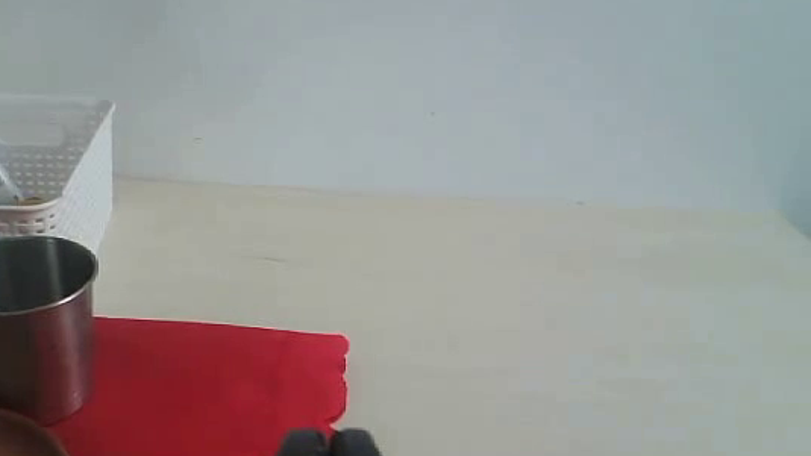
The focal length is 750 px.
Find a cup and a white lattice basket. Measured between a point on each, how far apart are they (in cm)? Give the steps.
Cup: pixel (17, 294), depth: about 40.9 cm
White lattice basket: pixel (50, 143), depth: about 62.5 cm
Difference across the image: about 13.5 cm
Depth difference = 62.5 - 40.9 = 21.6 cm
Total distance = sqrt(difference across the image^2 + depth difference^2) = sqrt(13.5^2 + 21.6^2) = 25.5 cm
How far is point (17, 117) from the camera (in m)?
0.616
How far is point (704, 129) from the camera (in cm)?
64.6
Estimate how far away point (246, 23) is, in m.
0.617
